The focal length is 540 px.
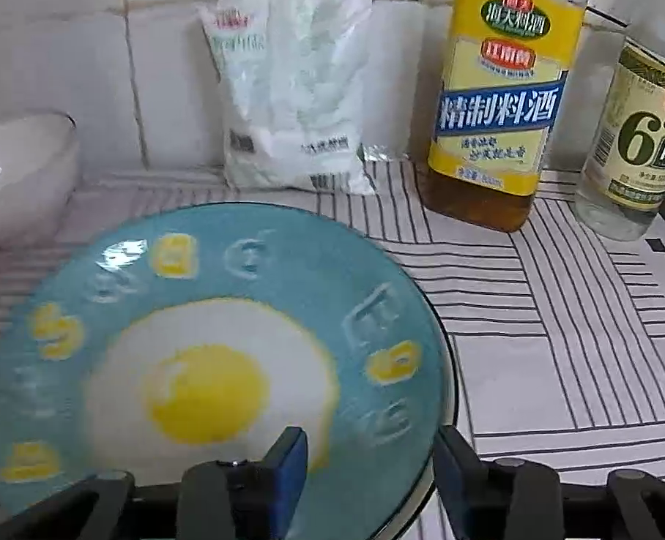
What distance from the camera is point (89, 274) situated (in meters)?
0.258

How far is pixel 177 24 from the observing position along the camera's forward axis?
1.119 ft

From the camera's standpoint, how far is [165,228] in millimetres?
278

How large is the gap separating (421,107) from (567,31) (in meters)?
0.144

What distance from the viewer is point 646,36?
28.0cm

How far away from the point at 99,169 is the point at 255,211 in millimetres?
197

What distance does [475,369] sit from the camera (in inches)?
10.76

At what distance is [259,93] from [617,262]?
266 mm

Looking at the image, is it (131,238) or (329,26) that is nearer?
(131,238)

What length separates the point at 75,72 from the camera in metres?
0.356

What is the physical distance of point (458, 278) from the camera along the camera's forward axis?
1.057 ft

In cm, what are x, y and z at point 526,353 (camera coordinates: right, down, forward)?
(10.6, 4.5, 28.2)

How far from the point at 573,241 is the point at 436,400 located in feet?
0.730

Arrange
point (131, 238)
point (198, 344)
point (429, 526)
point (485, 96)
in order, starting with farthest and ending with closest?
point (485, 96)
point (131, 238)
point (198, 344)
point (429, 526)

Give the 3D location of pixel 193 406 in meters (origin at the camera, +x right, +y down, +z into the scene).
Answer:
(-0.060, 0.057, 0.223)

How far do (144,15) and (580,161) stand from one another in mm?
359

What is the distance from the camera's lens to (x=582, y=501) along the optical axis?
0.081 meters

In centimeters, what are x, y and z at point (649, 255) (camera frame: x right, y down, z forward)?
(23.3, -1.5, 35.5)

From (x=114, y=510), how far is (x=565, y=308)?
0.294m

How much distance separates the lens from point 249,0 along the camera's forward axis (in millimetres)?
311

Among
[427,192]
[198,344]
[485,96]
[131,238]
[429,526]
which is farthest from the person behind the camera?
[427,192]

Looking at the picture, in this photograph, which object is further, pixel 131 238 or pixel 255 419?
pixel 131 238

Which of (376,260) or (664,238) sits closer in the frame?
(376,260)
